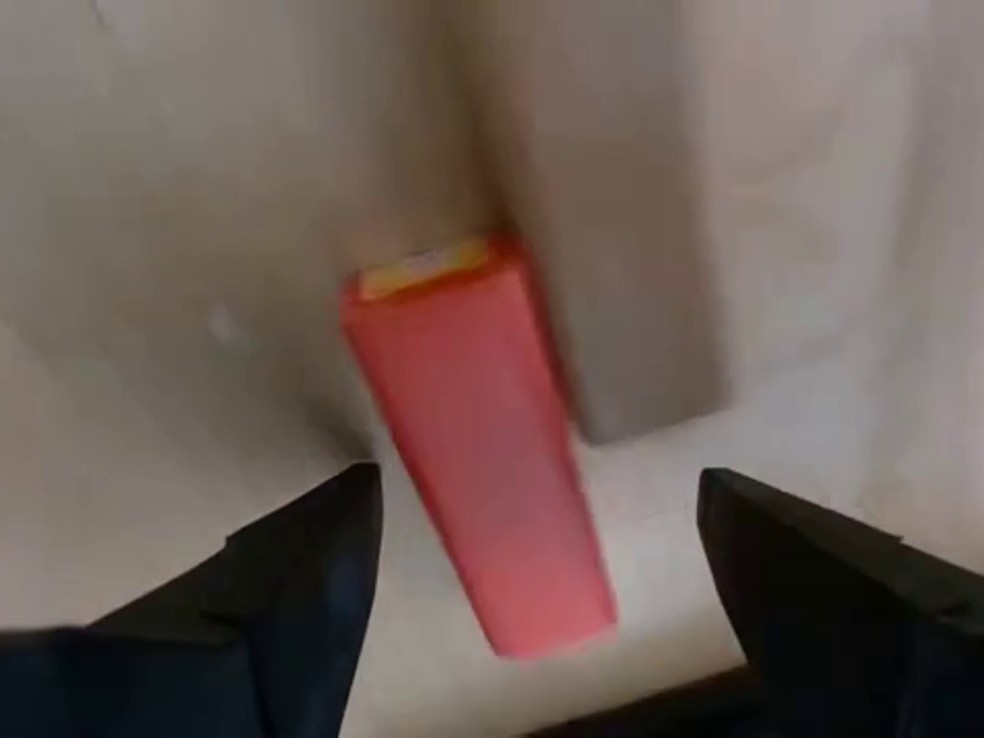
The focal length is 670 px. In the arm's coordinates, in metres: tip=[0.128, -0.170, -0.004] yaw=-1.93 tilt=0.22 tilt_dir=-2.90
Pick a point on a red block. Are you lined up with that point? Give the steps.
Red block: at (439, 316)
Spot straight below the gripper: (536, 486)
Gap right in the picture ≈ -0.016 m
Gap up in the picture ≈ 0.035 m
Picture right, in the arm's axes = (cos(yaw), sin(yaw)) = (cos(-1.93), sin(-1.93)) = (-0.352, -0.936)
Picture up, in the arm's axes = (-sin(yaw), cos(yaw)) = (0.936, -0.352)
Move = gap right × picture right + gap up × picture up = -0.016 × (-0.352, -0.936) + 0.035 × (0.936, -0.352) = (0.038, 0.003) m
Goal = tip + move = (0.128, -0.170) + (0.038, 0.003) = (0.166, -0.167) m
Distance to move = √(0.038² + 0.003²) = 0.038 m
Lined up (within 0.02 m)? 0.038 ≥ 0.02, so no
